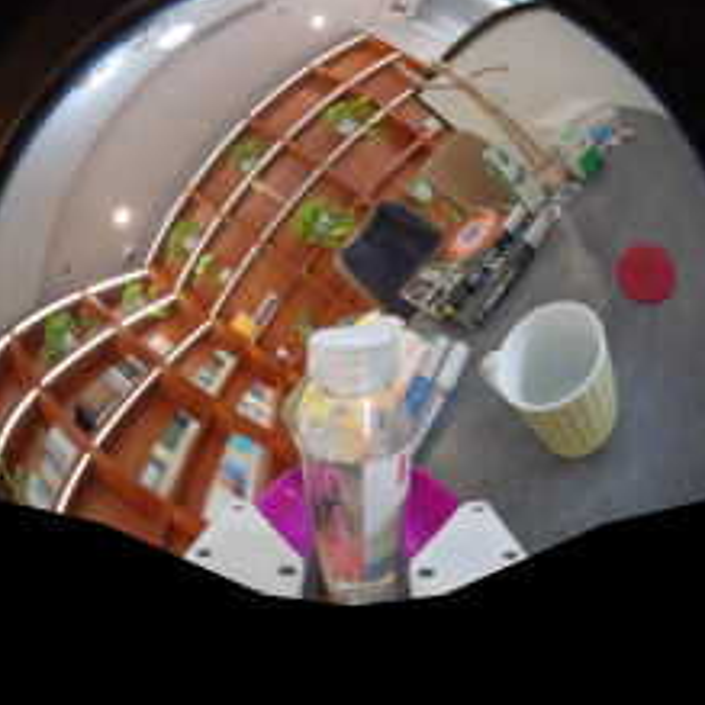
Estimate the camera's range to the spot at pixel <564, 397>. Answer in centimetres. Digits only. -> 17.8
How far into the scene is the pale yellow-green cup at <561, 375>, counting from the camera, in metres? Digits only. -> 0.172
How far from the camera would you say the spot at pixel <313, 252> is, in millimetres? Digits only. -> 2145
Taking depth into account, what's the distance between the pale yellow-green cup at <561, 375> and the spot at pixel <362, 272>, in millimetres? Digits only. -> 867
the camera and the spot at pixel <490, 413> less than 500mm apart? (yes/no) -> yes
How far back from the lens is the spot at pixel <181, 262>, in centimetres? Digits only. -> 206.0
